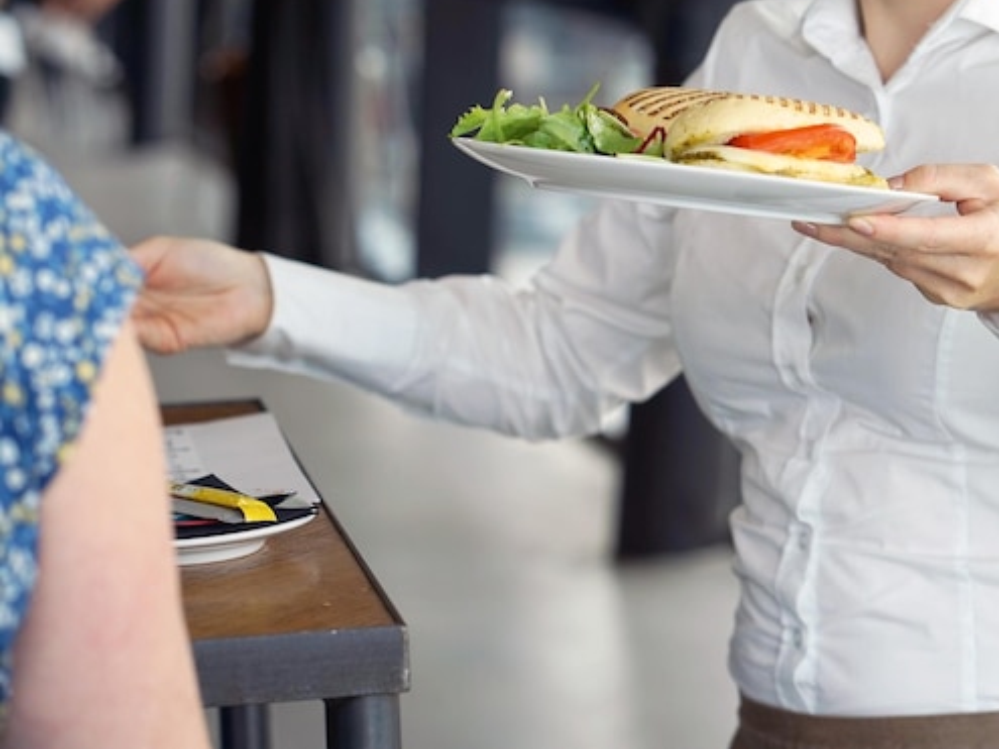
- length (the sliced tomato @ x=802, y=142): 0.08 m.
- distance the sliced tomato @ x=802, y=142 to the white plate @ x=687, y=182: 0.14 m.
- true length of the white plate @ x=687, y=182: 0.28 m.
